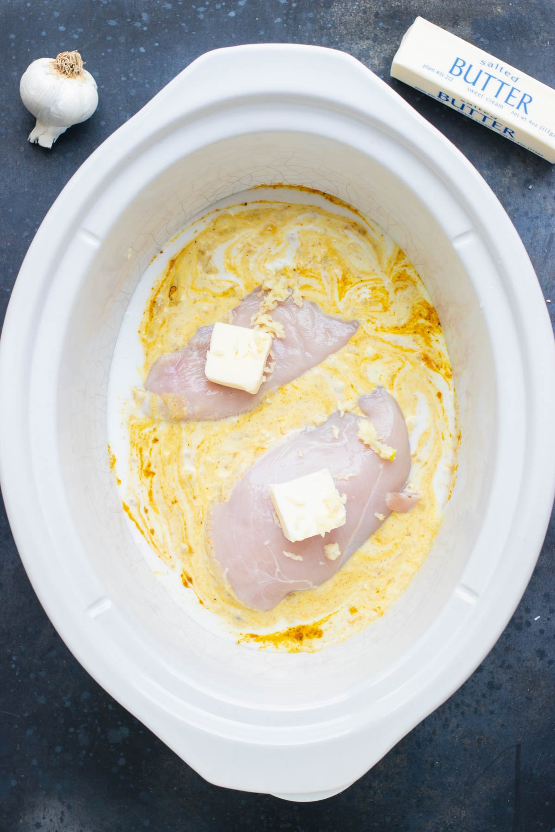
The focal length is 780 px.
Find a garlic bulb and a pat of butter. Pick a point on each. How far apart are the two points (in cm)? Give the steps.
Garlic bulb: at (58, 95), depth ≈ 42.9 cm
Pat of butter: at (309, 505), depth ≈ 42.3 cm
Difference across the image ≈ 26.5 cm
Depth difference = 42.9 - 42.3 = 0.6 cm
Straight-line distance = √(difference across the image² + depth difference²) = √(26.5² + 0.6²) = 26.5 cm
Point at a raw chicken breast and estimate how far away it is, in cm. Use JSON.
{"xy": [351, 476], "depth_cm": 44.4}
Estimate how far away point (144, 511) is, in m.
0.453
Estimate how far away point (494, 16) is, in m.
0.455
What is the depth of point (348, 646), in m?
0.437
